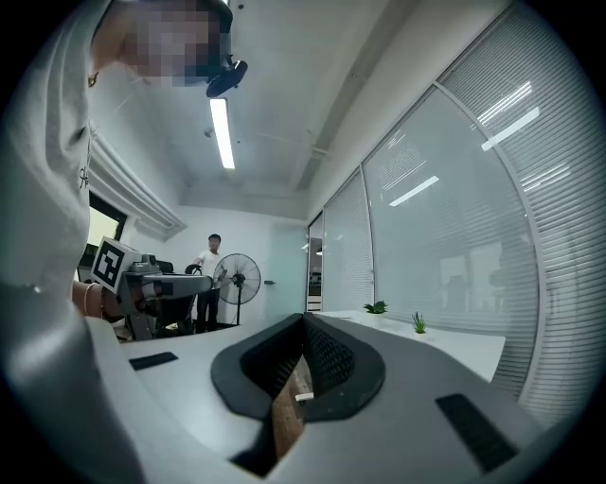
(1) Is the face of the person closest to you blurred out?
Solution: Yes, the face of the closest person is pixelated.
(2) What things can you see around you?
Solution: I can see two people, a large round fan, two small green plants, a white table, glass partitions with blinds, a ceiling light and a black-and-white marker.
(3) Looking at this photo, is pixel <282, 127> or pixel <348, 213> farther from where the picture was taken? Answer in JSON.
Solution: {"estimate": "pixel <282, 127>"}
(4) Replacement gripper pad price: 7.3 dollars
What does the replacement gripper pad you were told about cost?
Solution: 7.3 dollars
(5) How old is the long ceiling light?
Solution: Can't tell from the photo.
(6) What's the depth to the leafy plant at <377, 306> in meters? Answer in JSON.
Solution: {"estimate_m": 0.78}
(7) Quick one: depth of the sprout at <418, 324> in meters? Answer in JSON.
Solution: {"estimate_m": 0.49}
